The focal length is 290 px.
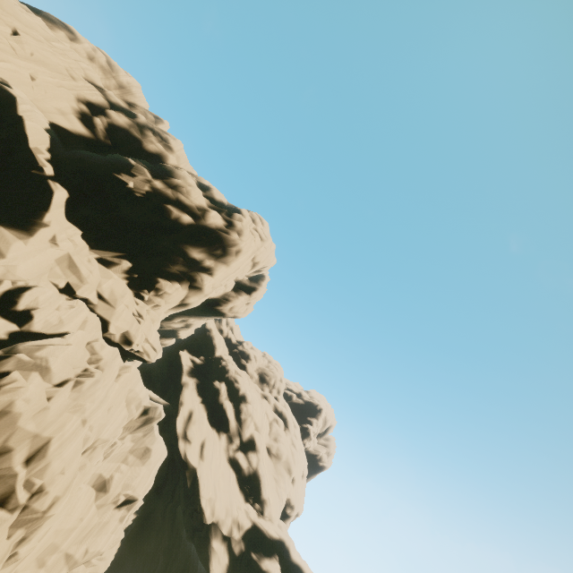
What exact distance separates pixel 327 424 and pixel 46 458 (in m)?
67.2

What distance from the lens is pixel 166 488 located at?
25000 millimetres

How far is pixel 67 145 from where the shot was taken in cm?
2044

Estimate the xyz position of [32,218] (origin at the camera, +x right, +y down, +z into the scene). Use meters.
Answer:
(-13.16, -3.51, 14.86)

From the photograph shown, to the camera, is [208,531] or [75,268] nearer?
[75,268]

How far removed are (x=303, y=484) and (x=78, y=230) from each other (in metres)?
43.9

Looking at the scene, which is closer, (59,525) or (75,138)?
(59,525)

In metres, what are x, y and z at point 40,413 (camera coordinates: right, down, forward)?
(-9.68, 4.99, 11.28)

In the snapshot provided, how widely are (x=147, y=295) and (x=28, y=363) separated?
925 centimetres

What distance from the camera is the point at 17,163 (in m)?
15.9

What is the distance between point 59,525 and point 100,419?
6.78 meters

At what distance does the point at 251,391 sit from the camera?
41.0 metres

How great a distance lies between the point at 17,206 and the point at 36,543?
16.7 m

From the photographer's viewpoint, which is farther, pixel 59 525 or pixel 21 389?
pixel 59 525

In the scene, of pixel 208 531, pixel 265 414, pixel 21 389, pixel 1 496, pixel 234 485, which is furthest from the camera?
pixel 265 414

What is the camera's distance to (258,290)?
34.2m

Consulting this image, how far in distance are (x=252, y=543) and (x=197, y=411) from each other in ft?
42.7

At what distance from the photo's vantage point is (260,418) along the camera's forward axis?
37.8 meters

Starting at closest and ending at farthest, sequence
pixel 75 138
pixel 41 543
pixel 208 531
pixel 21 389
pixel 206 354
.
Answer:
pixel 21 389 → pixel 41 543 → pixel 75 138 → pixel 208 531 → pixel 206 354

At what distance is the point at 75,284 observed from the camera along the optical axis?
15.3 m

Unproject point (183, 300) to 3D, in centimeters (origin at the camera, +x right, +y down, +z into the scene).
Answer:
(-835, 112, 2314)

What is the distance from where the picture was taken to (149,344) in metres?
19.0

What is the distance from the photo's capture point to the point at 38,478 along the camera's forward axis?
12.1 metres
